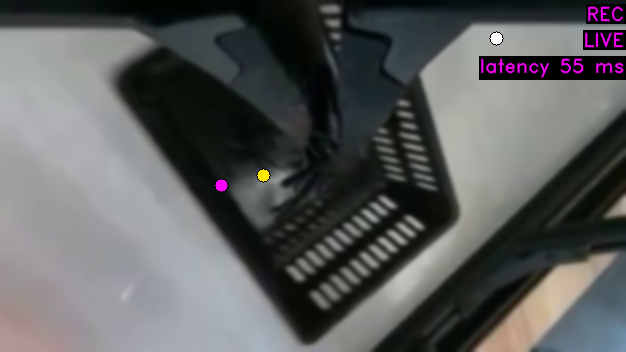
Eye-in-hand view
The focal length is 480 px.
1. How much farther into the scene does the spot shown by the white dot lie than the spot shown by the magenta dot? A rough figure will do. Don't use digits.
Six centimetres.
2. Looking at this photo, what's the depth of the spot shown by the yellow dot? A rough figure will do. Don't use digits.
Twenty-five centimetres.
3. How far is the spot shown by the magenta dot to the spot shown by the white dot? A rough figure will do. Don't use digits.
Twenty centimetres.
